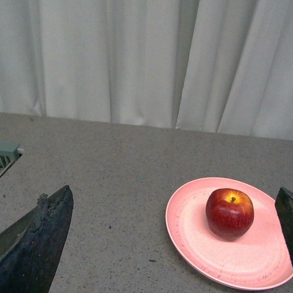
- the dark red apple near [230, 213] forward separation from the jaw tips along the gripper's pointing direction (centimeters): 20
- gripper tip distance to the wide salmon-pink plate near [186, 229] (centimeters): 35
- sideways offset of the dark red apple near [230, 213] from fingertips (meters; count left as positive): -0.12
